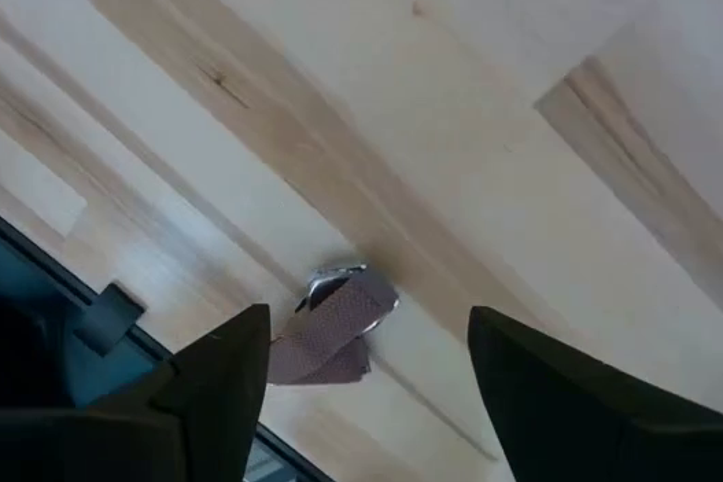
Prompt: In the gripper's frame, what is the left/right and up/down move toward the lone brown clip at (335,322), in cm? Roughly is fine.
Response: Left 1 centimetre and down 4 centimetres

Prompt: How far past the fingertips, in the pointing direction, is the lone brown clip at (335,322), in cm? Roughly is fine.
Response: 8 centimetres

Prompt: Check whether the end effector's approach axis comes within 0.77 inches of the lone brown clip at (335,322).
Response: No

